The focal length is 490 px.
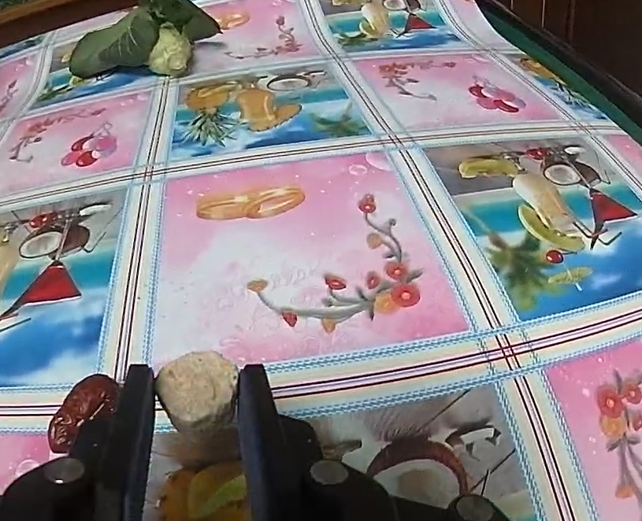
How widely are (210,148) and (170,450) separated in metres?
0.192

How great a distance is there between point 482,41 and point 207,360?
0.432 meters

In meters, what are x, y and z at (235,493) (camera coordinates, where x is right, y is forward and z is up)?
(-0.023, 0.136, -0.072)

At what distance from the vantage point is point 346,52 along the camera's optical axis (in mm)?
403

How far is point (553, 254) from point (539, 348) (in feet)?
0.187

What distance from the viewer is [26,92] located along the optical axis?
40.6 centimetres

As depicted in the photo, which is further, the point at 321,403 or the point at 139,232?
the point at 139,232

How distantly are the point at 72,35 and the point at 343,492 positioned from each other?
1.798 feet

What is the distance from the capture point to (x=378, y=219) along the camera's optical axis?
0.757 ft

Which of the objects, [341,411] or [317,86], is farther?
[317,86]

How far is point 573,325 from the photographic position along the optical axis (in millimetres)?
181

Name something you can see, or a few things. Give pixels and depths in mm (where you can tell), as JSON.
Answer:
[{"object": "pale beige chunk", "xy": [197, 392], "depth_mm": 117}, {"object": "red date", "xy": [83, 410]}]

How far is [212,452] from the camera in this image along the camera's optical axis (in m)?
0.146

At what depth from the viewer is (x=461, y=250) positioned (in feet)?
0.702

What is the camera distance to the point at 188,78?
14.93 inches

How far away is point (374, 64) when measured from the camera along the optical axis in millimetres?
378

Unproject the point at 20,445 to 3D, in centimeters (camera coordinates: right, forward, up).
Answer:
(-10.4, 14.1, -6.9)

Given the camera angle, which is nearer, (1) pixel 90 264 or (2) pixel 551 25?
(1) pixel 90 264
